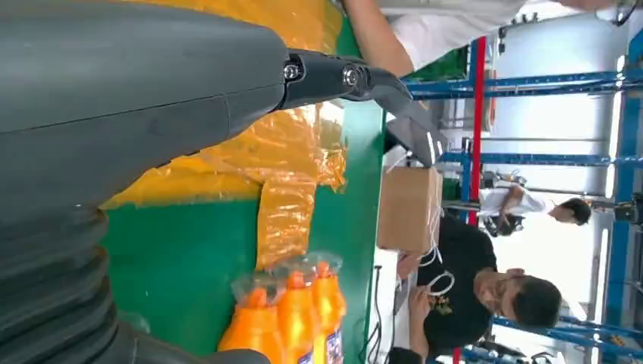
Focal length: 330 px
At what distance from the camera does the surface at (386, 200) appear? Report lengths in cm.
Maybe 76.1 cm.
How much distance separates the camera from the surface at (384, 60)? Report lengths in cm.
I'd say 62.5 cm.
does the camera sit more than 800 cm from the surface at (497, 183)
No.
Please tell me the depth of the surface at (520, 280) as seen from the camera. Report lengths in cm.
The depth is 101.2 cm.
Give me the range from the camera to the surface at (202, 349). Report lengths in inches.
Close to 13.3 in.
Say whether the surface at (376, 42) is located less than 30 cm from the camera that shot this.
No.
